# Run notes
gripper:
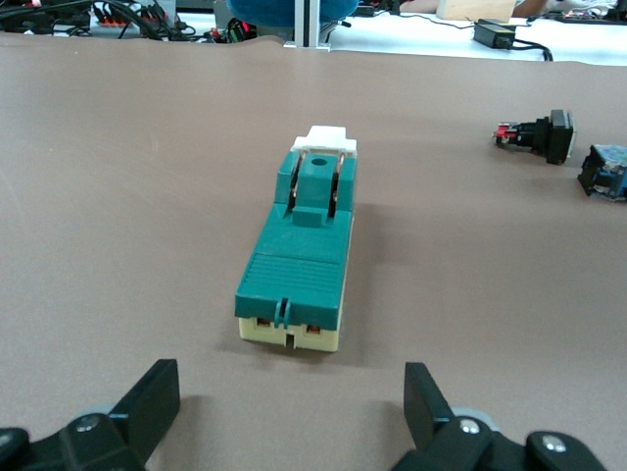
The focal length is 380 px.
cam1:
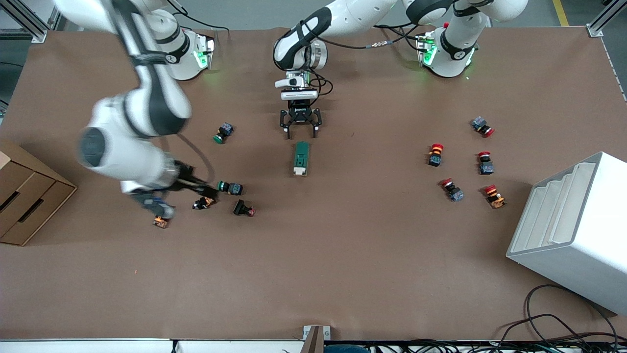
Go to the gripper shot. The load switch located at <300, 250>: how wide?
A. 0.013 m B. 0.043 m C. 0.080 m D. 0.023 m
B. 0.043 m
